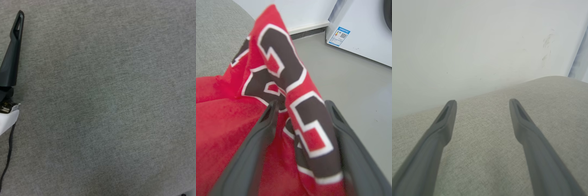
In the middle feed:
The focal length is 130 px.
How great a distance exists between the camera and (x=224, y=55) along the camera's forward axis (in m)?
0.158

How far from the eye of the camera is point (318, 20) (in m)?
0.689

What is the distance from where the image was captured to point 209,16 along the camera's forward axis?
18.7cm

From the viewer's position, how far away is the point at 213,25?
0.179 m

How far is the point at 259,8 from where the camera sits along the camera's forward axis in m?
0.461

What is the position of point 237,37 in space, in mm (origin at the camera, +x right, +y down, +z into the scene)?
(-77, -83, 181)

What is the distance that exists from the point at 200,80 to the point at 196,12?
0.418 ft

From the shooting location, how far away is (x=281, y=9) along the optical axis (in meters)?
0.511

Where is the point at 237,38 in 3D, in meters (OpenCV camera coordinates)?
(-0.076, -0.081, 0.180)

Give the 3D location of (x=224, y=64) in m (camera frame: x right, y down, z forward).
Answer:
(-0.079, -0.038, 0.152)

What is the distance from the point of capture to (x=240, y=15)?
213 millimetres

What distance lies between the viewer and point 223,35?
6.87 inches

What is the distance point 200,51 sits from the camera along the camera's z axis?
0.151 metres
